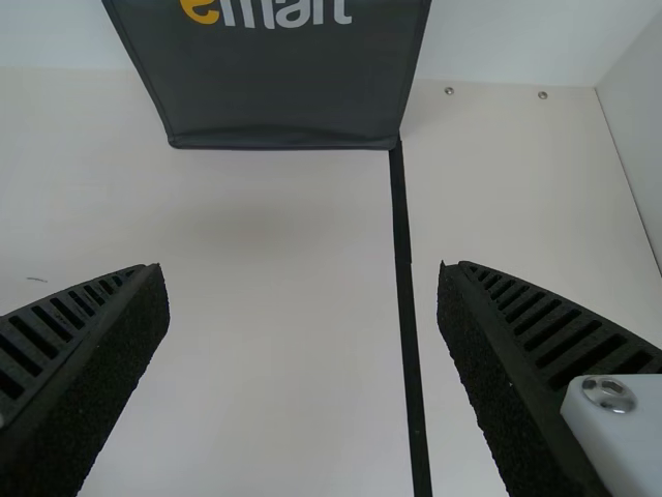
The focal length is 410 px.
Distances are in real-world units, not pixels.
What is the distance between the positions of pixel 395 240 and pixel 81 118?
447 millimetres

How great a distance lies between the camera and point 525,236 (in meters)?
0.49

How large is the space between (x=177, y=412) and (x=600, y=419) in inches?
16.06

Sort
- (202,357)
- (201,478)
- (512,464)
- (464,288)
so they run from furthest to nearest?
(202,357) > (201,478) > (464,288) > (512,464)

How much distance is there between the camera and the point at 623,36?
52.9 centimetres

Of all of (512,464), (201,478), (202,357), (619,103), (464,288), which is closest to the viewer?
(512,464)

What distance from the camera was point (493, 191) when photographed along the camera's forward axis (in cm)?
51.9

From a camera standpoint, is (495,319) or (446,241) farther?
(446,241)

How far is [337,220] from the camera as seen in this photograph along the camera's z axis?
49.1 cm

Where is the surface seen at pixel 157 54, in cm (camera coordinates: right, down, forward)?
(-17.2, -19.1, 39.8)

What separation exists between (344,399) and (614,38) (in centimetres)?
57.5

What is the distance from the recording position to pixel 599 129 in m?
0.57

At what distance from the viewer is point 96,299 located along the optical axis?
3.75 inches

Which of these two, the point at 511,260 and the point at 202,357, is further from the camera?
the point at 511,260

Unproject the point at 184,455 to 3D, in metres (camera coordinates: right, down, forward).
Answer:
(-0.138, 0.194, 0.378)

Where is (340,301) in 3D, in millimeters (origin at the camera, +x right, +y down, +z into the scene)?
(10, 59, 448)

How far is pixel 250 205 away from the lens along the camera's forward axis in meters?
0.49

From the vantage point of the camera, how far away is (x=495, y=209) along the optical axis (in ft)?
1.67

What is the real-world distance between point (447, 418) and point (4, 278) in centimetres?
49.6

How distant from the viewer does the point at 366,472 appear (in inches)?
14.94

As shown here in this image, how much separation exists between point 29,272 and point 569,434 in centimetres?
53.6

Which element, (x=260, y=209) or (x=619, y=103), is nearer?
(x=260, y=209)

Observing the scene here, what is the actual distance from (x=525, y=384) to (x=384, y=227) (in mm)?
423
